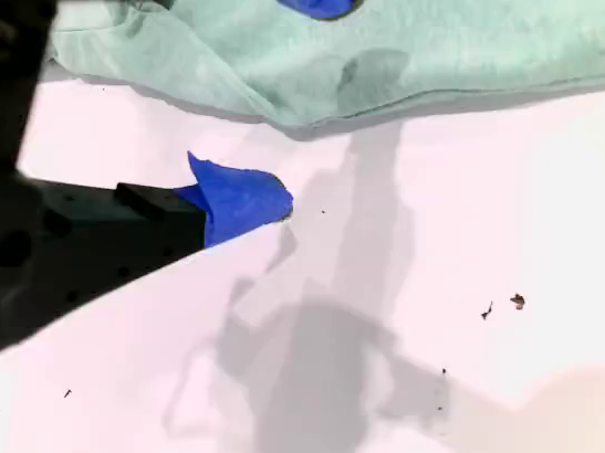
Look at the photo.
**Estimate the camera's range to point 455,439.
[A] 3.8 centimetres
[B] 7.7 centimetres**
B

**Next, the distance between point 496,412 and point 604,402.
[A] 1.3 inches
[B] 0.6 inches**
B

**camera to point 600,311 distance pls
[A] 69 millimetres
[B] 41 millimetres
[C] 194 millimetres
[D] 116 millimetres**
A

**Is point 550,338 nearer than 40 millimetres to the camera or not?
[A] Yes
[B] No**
B

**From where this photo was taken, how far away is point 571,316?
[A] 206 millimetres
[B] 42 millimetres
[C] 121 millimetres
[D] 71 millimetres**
D

